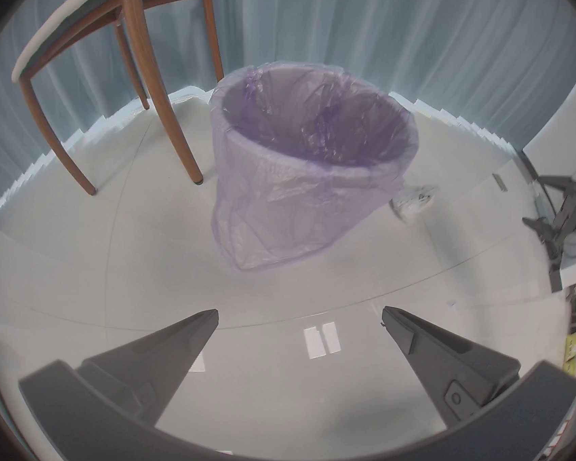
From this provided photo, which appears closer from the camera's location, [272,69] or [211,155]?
[272,69]

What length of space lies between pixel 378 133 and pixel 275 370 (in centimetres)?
40.3

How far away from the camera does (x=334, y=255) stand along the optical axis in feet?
1.145

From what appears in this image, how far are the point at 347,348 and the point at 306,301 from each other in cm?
11.8

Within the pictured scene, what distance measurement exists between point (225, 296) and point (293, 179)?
0.262 metres

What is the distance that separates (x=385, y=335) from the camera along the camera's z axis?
28.7 centimetres

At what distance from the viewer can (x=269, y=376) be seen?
0.251 m

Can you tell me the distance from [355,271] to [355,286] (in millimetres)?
30

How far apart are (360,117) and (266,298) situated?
1.098 feet

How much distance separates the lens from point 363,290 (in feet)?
1.061

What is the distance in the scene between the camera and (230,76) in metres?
0.164

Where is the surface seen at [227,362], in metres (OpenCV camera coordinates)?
(-0.107, 0.229, 0.255)

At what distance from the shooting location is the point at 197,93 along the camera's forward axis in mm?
531

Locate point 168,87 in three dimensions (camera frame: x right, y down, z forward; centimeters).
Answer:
(-46.7, -54.3, 47.3)

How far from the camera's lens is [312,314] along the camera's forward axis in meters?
0.301

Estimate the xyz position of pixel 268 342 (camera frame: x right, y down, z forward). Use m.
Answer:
(-0.035, 0.195, 0.275)

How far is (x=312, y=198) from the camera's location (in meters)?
0.140

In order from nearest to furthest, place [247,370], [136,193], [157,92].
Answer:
[157,92], [247,370], [136,193]

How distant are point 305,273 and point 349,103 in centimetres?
30.1

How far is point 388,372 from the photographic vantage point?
256mm

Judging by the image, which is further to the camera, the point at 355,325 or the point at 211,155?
the point at 211,155

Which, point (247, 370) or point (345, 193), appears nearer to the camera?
point (345, 193)

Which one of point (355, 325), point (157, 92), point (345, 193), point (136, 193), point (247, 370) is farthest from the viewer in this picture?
point (136, 193)
